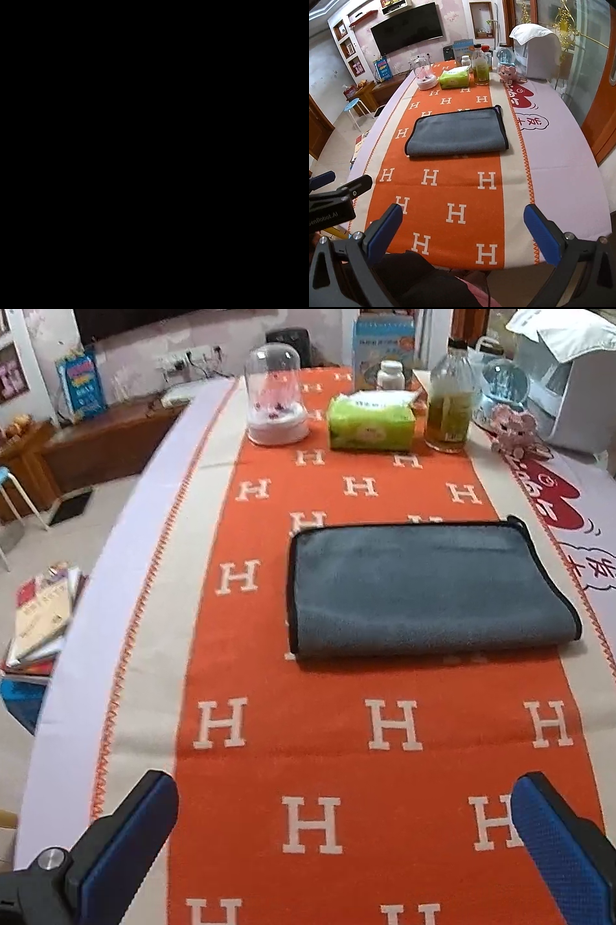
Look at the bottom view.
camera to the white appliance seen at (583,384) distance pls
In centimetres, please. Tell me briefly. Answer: 50.9 centimeters or so.
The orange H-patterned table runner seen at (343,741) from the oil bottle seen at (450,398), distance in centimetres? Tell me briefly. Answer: Close to 53.1 centimeters.
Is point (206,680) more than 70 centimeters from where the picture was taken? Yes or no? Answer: No.
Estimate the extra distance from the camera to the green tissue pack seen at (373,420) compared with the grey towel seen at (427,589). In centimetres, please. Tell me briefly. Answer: Approximately 16.5 centimeters.
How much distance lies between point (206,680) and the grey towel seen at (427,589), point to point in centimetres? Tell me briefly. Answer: Looks like 24.4 centimeters.
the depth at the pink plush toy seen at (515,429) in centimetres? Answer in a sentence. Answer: The depth is 57.5 centimeters.
